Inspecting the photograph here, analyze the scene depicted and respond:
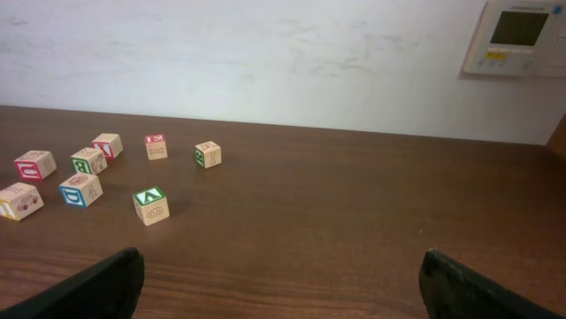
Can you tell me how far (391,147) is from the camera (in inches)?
22.15

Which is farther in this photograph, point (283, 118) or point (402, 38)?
point (283, 118)

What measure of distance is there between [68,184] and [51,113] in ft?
1.212

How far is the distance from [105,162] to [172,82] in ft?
0.755

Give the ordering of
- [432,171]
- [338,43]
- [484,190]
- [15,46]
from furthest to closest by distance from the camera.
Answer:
[15,46] > [338,43] > [432,171] > [484,190]

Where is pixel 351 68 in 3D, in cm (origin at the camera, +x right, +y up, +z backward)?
(13.8, 17.4, -55.6)

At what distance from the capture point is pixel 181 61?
22.55 inches

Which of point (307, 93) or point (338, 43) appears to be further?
point (307, 93)

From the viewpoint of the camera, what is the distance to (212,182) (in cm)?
42.6

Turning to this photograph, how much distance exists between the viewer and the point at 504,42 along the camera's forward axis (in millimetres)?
505

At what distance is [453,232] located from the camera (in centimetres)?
36.1

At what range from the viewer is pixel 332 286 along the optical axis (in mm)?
283

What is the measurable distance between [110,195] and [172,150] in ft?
0.456

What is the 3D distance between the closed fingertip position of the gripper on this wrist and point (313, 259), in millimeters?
232

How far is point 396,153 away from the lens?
54.1cm

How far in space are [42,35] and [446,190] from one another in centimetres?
79.2

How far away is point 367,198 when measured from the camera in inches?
16.23

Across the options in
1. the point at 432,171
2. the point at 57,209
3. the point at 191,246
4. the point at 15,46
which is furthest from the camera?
the point at 15,46

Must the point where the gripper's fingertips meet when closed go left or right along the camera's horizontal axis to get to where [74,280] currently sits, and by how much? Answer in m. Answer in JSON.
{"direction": "left", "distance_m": 0.050}

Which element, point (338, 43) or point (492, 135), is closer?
point (338, 43)

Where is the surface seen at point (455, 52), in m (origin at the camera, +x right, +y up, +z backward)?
(0.324, 0.196, -0.529)

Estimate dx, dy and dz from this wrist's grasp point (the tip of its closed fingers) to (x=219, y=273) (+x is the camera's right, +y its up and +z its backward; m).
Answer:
(-0.061, -0.081, -0.194)

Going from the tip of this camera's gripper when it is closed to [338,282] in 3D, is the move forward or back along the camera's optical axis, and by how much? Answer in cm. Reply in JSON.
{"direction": "forward", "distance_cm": 19.3}

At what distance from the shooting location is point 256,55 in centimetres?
55.6

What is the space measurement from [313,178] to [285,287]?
20.1cm

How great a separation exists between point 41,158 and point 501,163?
0.762m

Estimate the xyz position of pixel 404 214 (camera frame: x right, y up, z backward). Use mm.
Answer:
(167, -76, -385)
